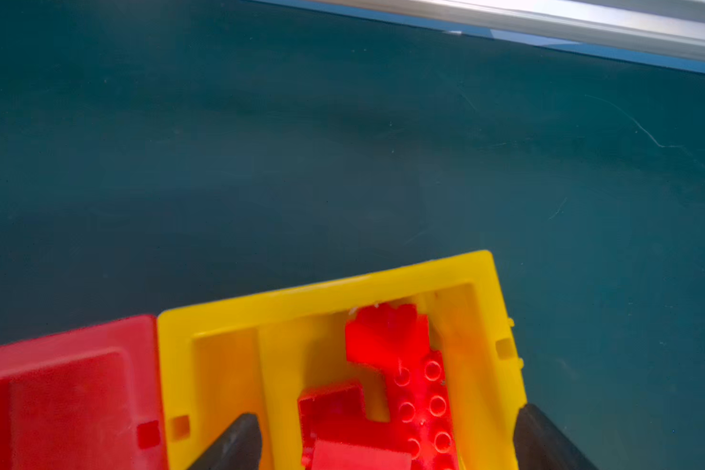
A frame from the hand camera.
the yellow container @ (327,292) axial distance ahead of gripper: 0.03 m
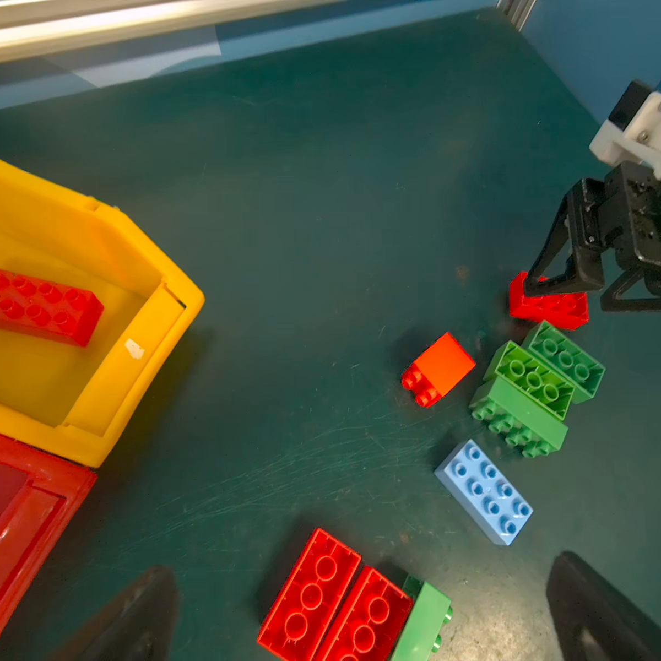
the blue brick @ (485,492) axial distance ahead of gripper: 0.12 m
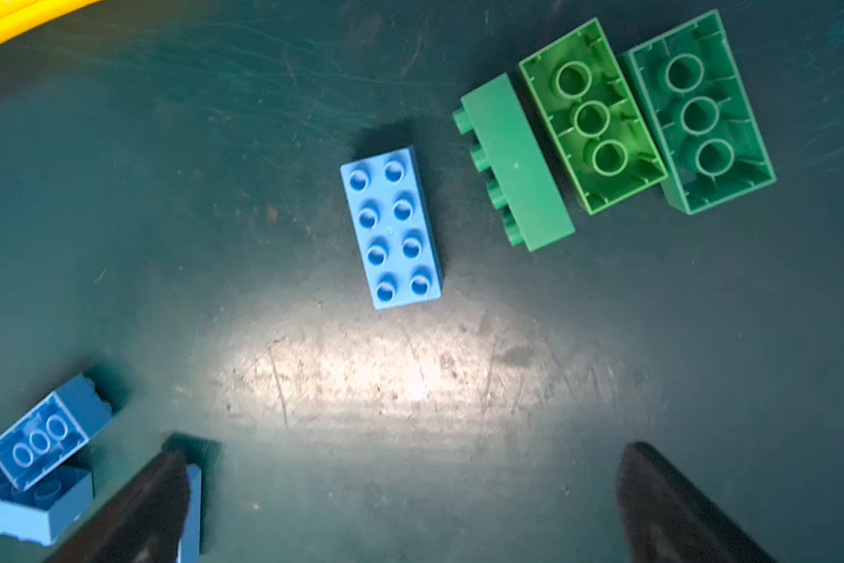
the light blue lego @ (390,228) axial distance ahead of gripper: 0.12 m
